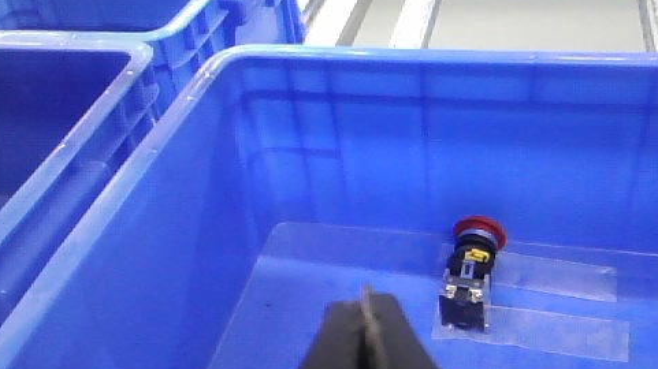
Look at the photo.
From the tips of the fingers, how far forward along the approach axis is the blue bin at (309, 174)? (in cm)
Answer:
38.2
State the lateral offset of the blue bin at (309, 174) with respect to the gripper tips. (in cm) Use signs: + is right.
Answer:
-3.7
